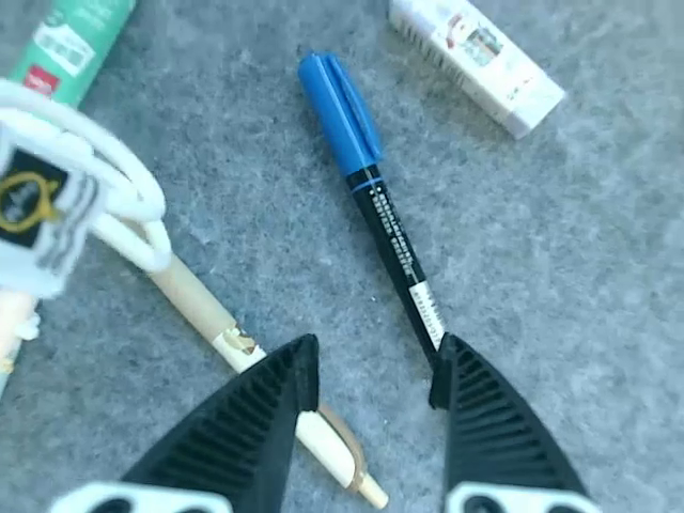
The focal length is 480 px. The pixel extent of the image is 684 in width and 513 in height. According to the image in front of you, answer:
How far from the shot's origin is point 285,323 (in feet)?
0.522

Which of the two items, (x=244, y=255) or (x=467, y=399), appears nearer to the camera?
(x=467, y=399)

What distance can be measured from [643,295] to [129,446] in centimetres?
17.6

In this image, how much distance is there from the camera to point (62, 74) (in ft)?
0.475

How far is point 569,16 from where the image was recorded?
0.520ft

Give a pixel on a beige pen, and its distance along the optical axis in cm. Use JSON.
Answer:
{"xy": [325, 442], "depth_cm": 15.2}

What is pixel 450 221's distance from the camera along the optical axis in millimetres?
158

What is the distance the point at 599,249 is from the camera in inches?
6.21

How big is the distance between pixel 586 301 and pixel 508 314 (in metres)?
0.026

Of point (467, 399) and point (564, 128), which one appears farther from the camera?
point (564, 128)

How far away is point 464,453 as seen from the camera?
0.085 meters

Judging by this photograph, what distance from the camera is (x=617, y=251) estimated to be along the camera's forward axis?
0.158 metres

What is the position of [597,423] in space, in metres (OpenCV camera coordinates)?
(0.079, 0.054, 0.157)

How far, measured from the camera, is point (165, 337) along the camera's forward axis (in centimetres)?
16.0

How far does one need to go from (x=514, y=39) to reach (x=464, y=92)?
2.5cm

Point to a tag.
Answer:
(75, 203)

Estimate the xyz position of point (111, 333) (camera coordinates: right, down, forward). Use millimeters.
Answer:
(-80, 25, 160)
